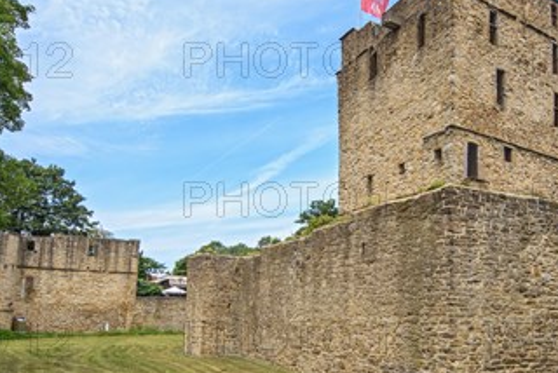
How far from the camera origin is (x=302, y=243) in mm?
14394

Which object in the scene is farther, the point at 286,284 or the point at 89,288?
the point at 89,288

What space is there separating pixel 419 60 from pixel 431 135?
323 cm

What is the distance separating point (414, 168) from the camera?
1911 cm

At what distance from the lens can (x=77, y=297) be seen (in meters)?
30.7

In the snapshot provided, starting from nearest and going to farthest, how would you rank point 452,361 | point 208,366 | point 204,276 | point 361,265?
point 452,361 < point 361,265 < point 208,366 < point 204,276

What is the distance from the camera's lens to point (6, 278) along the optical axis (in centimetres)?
2873

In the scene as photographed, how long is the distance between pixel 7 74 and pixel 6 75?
3.2 inches

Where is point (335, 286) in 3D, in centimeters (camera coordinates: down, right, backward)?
(248, 143, -1227)

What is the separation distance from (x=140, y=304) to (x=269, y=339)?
17862mm

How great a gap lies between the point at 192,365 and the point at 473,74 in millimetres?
13927

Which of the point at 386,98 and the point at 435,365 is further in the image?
the point at 386,98

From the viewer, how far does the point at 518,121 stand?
19.0 m

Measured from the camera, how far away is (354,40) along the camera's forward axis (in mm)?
24048

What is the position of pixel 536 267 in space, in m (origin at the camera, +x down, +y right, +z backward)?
(1.50, 4.85, -8.86)

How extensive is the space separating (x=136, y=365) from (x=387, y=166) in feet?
39.0

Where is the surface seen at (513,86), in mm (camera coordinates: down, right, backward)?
(-3909, 9162, -19189)

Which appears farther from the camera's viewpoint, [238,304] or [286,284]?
[238,304]

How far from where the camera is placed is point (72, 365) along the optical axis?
15.5 m

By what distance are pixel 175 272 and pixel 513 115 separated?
53472 millimetres

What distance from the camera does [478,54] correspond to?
18488 mm

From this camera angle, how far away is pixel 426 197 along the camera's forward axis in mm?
8942

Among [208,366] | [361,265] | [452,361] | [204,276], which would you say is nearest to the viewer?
[452,361]
